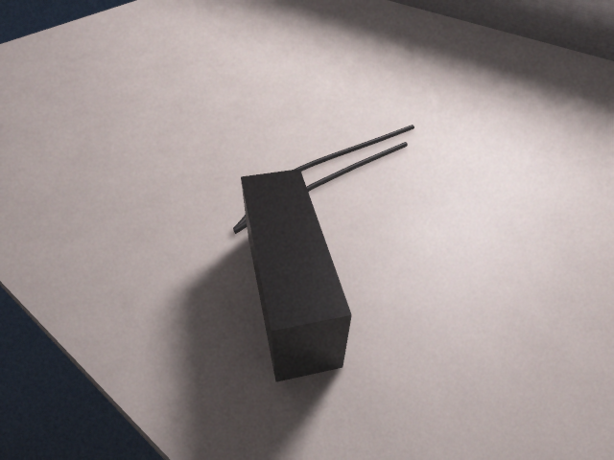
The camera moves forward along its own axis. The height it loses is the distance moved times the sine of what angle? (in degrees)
47
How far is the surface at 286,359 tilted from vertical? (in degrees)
0
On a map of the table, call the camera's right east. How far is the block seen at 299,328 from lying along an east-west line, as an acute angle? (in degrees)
77
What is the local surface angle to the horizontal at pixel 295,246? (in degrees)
0
